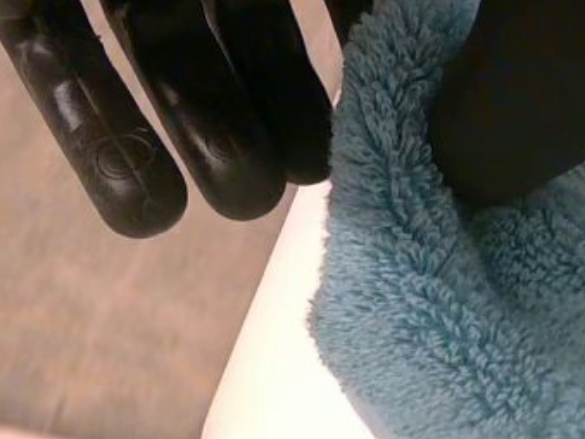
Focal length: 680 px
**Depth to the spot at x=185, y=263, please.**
64.4 centimetres

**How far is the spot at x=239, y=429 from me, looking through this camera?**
59.7 centimetres

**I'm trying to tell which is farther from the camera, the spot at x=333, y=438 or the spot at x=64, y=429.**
The spot at x=64, y=429

